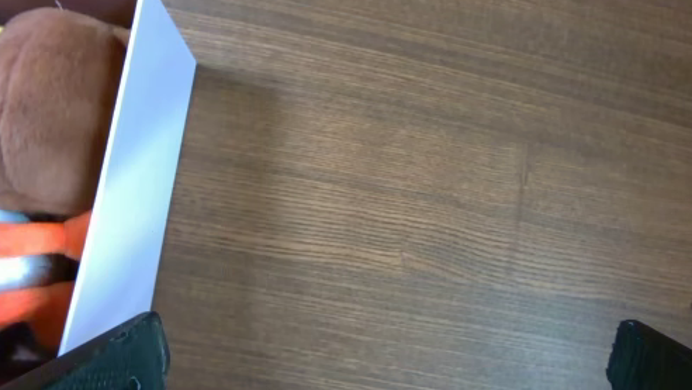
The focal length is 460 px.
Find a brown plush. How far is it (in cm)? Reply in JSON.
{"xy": [45, 79], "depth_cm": 20.3}
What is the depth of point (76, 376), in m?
0.067
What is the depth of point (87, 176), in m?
0.213
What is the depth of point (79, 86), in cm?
20.9
